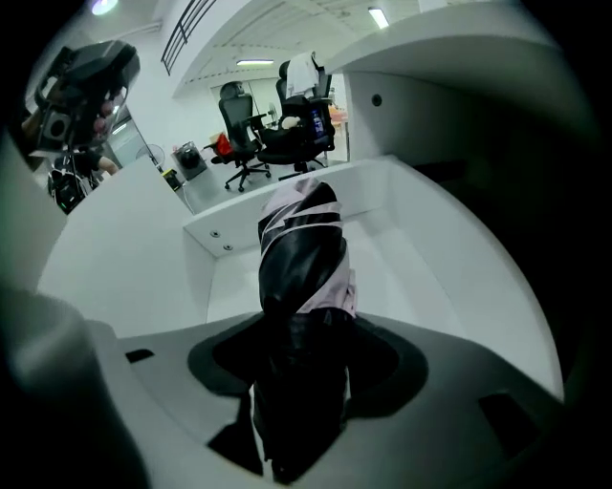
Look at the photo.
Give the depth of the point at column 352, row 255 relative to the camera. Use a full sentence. The estimated depth of the point at column 352, row 255 from the camera is 0.180m.
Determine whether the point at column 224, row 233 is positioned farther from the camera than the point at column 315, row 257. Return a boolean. true
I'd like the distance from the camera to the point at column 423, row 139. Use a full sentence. The point at column 423, row 139 is at a depth of 0.153m.
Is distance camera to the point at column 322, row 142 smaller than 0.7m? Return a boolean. false
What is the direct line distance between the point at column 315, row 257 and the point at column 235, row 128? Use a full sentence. The direct distance between the point at column 315, row 257 and the point at column 235, row 128 works out to 1.751m.
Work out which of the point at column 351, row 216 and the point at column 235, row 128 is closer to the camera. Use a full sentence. Between the point at column 351, row 216 and the point at column 235, row 128, the one closer to the camera is the point at column 351, row 216.
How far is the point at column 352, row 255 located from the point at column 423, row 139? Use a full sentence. The segment joining the point at column 352, row 255 and the point at column 423, row 139 has a length of 0.210m.
